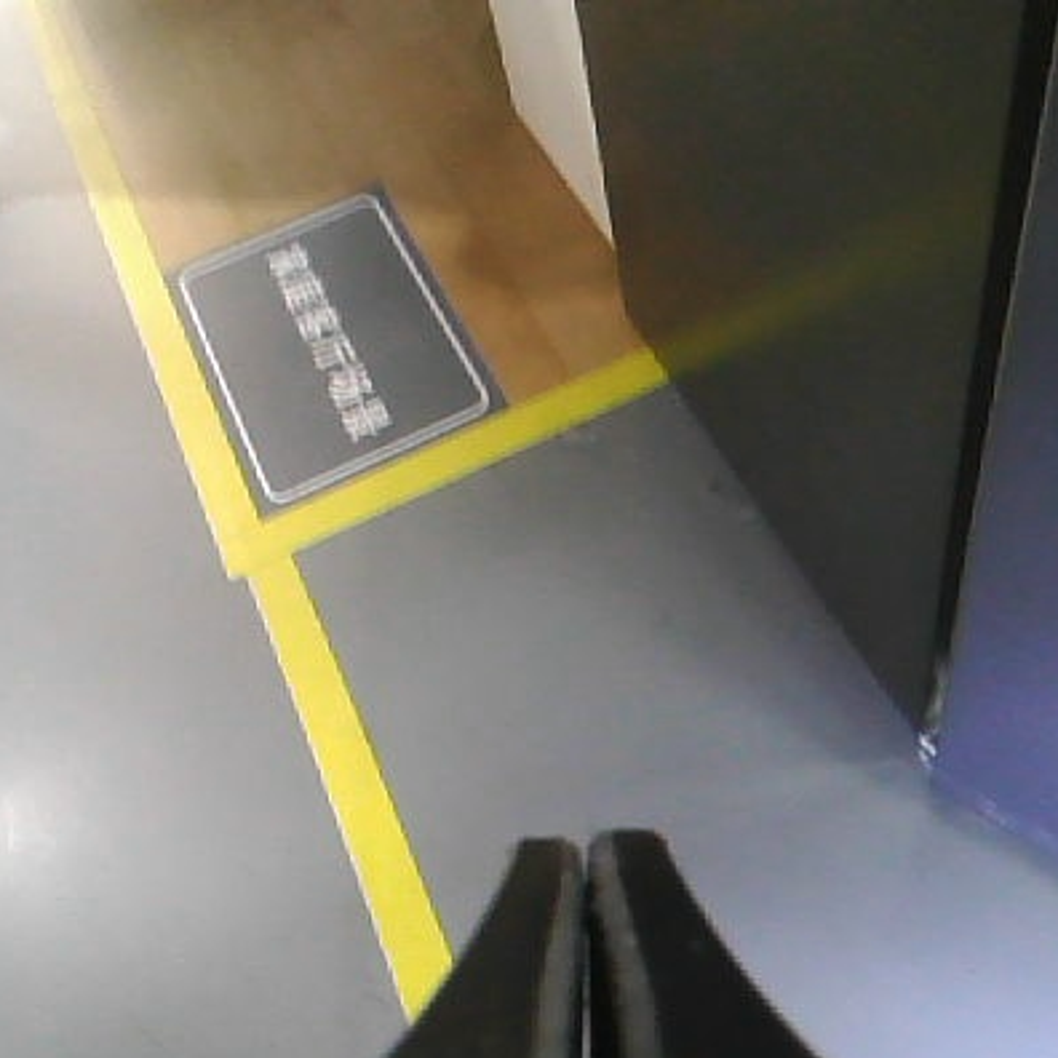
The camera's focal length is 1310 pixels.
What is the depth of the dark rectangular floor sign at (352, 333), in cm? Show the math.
Actual size: about 28.7 cm
Endpoints: (217, 394), (442, 294)
Size in the image = sqrt((442 - 217)^2 + (394 - 294)^2) = 246 px
Distance from the camera = focal length * actual size / size in the image = 1310 * 28.7 / 246 = 152.8 cm
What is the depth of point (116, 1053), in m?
1.167
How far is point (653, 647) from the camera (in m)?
1.263
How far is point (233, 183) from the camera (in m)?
1.716
